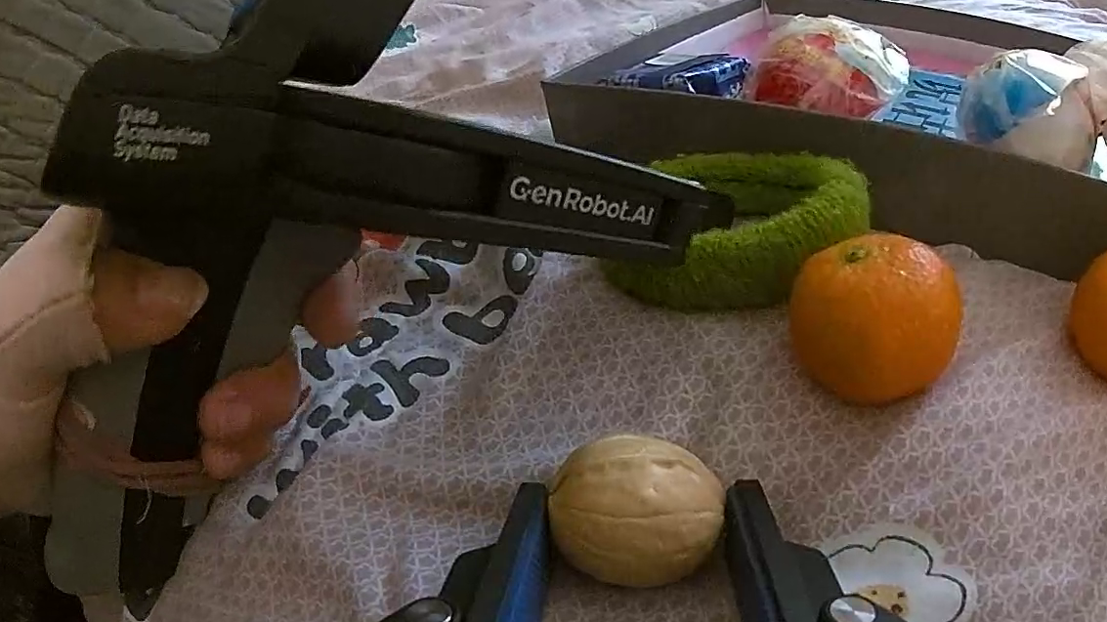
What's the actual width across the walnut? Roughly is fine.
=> 32 mm
